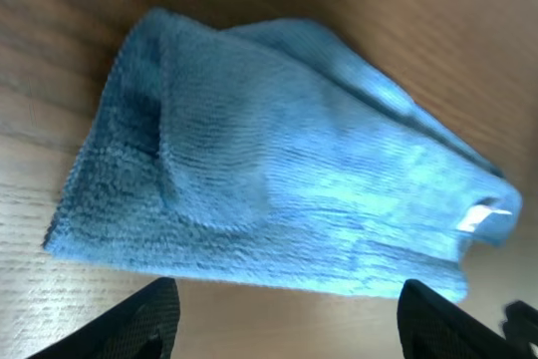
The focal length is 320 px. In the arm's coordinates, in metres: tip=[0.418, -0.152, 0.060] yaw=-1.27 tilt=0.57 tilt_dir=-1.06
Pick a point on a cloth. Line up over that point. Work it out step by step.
Cloth: pixel (268, 173)
Going straight down, the gripper lands at: (222, 228)
Error right in the picture ≈ 0.020 m
Error up in the picture ≈ 0.021 m
Picture right, in the arm's axes = (cos(yaw), sin(yaw)) = (cos(-1.27), sin(-1.27)) = (0.296, -0.955)
Picture up, in the arm's axes = (-sin(yaw), cos(yaw)) = (0.955, 0.296)
Move = error right · picture right + error up · picture up = 0.020 · (0.296, -0.955) + 0.021 · (0.955, 0.296) = (0.026, -0.013) m
Goal = tip + move = (0.418, -0.152) + (0.026, -0.013) = (0.444, -0.165) m
Distance to move = √(0.026² + (-0.013)²) = 0.029 m
Lined up already (within 0.02 m)? 0.029 ≥ 0.02, so no
